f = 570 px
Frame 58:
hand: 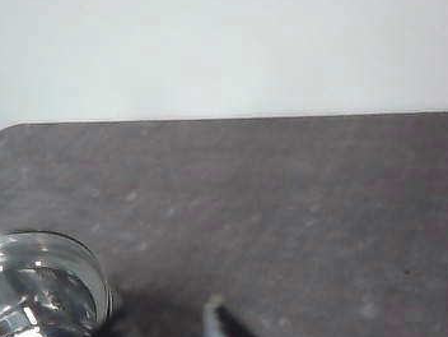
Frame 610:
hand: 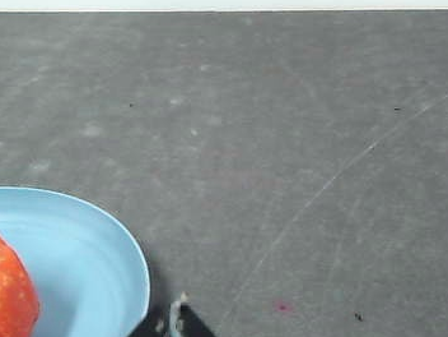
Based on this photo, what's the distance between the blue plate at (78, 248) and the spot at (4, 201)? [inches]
Roughly 2.4 in.

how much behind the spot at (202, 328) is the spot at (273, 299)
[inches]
About 7.5 in further away.

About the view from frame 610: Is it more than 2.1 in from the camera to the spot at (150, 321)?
yes

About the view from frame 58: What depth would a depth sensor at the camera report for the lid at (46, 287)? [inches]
About 19.4 in.

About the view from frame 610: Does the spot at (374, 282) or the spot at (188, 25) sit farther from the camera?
That's the spot at (188, 25).

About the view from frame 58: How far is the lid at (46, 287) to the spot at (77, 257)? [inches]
Somewhere around 2.1 in.

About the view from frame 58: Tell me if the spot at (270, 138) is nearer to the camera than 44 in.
yes

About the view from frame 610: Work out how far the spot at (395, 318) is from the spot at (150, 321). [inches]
Somewhere around 8.2 in.

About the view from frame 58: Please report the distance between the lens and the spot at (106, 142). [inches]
About 36.7 in.

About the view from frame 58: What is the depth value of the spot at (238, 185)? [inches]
About 28.7 in.

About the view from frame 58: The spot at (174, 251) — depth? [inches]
It's roughly 25.6 in from the lens.

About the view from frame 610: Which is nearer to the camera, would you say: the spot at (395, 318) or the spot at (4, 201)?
The spot at (395, 318) is nearer the lens.

